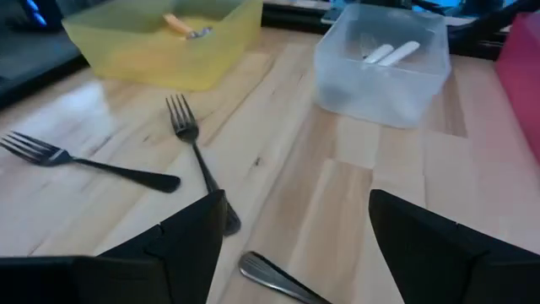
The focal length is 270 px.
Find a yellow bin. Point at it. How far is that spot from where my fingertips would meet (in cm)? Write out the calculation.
Where the fingertips would meet: at (298, 202), depth ~ 11.0 cm
Yellow bin: at (133, 50), depth ~ 31.6 cm
Forward = object depth - fingertip depth = 31.6 - 11.0 = 20.6 cm
Right of the fingertips ~ -17.2 cm
Down from the fingertips ~ -14.1 cm
Total distance = sqrt(forward**2 + right**2 + down**2) = sqrt(20.6**2 + (-17.2)**2 + (-14.1)**2) = 30.3 cm
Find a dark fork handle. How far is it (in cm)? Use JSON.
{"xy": [164, 182], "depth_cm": 23.4}
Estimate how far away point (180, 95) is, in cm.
33.5
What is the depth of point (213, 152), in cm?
26.3
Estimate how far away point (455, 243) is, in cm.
6.4
